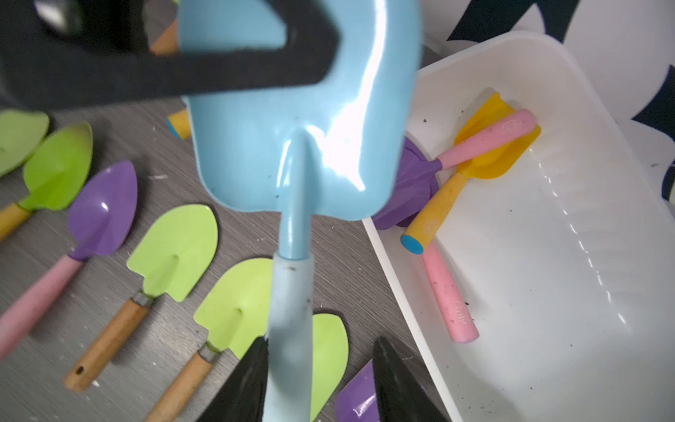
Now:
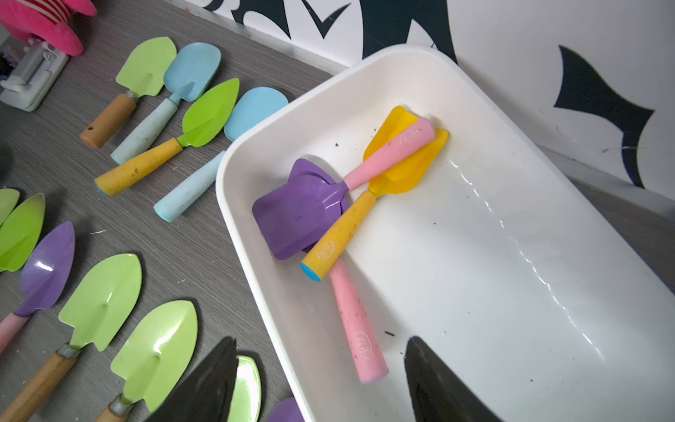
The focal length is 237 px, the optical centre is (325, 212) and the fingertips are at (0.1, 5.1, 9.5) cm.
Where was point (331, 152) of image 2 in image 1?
[419, 127]
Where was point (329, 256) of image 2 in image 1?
[433, 231]
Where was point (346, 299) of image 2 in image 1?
[441, 271]
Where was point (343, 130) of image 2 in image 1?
[433, 108]
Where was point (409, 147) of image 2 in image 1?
[507, 137]
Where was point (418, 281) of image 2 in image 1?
[493, 261]
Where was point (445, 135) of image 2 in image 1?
[537, 129]
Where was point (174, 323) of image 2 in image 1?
[257, 280]
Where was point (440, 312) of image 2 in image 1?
[508, 289]
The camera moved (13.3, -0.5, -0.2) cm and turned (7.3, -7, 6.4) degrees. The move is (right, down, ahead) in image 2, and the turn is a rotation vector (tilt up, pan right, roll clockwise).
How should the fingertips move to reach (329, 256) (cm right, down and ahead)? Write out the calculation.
Match in image 1: (433, 231)
Lens distortion: small
Corrected for the turn = (433, 231) rotated by (-7.3, 7, -6.4) degrees = (476, 249)
Parallax in x = 476 - 329 = 147 px
Pixels from centre = 476 - 325 = 151 px
Depth = (focal length × move right - pixels from centre × move ahead) / parallax = (237 × 13.3 - 151 × (-0.2)) / 147 = (3152.1 - (-30.2)) / 147 = 3182.3 / 147 = 21.6 cm
Right of the camera ≈ 0.4 cm
Down from the camera ≈ 3.7 cm
From the fingertips = (right, down, depth) - fingertips = (0.4, 3.7, 21.6) - (0.1, 5.1, 9.5) = (0.3, -1.4, 12.1) cm
If I closed now, would that point be between the fingertips? no
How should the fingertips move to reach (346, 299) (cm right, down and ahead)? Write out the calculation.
Match in image 1: (441, 271)
Lens distortion: small
Corrected for the turn = (441, 271) rotated by (-7.3, 7, -6.4) degrees = (494, 293)
Parallax in x = 494 - 346 = 148 px
Pixels from centre = 494 - 325 = 169 px
Depth = (focal length × move right - pixels from centre × move ahead) / parallax = (237 × 13.3 - 169 × (-0.2)) / 148 = (3152.1 - (-33.8)) / 148 = 3185.9 / 148 = 21.5 cm
Right of the camera ≈ 2.0 cm
Down from the camera ≈ 7.3 cm
From the fingertips = (right, down, depth) - fingertips = (2.0, 7.3, 21.5) - (0.1, 5.1, 9.5) = (1.9, 2.2, 12.0) cm
If I closed now, would that point be between the fingertips? no
